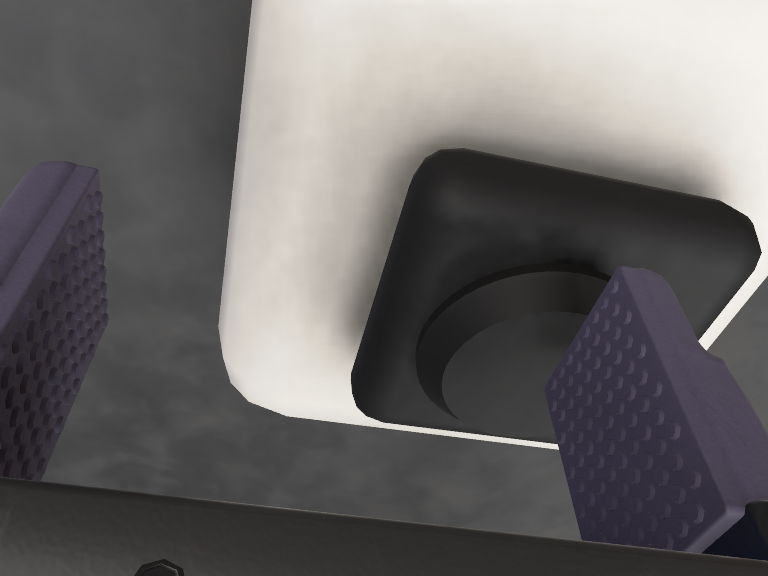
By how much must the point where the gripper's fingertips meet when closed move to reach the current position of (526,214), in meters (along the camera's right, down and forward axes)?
(0.037, -0.018, 0.016)

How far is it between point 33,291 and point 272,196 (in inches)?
3.85

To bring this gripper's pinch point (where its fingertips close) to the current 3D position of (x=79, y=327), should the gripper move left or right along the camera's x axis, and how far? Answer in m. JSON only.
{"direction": "left", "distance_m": 0.047}

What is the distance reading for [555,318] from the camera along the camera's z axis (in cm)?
15.2

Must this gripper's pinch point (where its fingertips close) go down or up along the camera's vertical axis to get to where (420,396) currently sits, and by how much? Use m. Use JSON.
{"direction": "down", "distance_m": 0.029}

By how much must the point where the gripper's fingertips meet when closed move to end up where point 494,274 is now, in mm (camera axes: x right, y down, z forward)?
(32, -4, 24)

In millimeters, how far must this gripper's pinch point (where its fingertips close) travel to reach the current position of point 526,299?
43

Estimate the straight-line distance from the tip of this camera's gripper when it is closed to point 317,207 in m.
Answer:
0.055

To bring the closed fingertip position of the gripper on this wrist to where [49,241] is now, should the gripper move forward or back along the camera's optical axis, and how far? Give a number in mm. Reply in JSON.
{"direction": "back", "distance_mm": 36}

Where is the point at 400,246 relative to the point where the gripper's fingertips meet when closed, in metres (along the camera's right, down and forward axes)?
(0.010, -0.011, 0.028)

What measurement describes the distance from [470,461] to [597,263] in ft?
1.184

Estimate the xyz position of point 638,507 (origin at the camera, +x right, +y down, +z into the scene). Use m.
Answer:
(0.041, 0.035, 0.107)

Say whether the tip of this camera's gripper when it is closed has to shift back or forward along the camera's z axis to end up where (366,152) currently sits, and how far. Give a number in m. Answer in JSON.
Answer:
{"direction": "forward", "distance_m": 0.036}

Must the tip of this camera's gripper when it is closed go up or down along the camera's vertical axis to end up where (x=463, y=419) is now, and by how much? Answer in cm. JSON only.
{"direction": "down", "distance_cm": 3.4}

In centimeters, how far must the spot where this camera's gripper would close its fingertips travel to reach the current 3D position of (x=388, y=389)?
6.0

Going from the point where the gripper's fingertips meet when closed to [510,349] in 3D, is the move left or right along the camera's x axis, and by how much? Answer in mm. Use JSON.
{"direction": "right", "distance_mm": 36}

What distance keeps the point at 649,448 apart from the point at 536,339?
0.169 feet

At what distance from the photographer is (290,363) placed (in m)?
0.221

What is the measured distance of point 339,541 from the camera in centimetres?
6.4

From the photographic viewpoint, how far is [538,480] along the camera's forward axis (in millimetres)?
509
